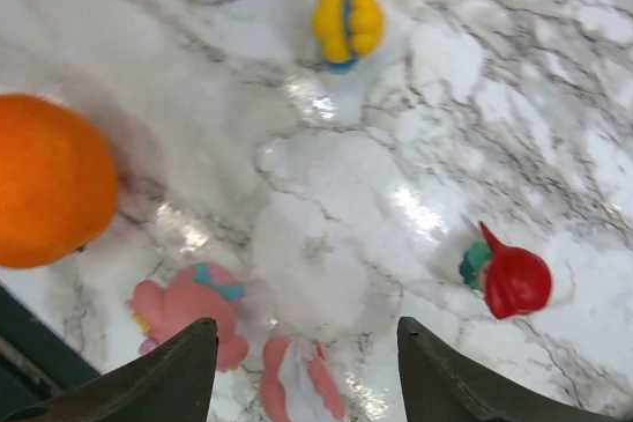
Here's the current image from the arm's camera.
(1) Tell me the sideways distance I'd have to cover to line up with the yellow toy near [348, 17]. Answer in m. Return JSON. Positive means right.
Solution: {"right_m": 0.017}
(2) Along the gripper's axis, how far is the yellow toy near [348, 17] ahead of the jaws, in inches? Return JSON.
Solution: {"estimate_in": 4.6}
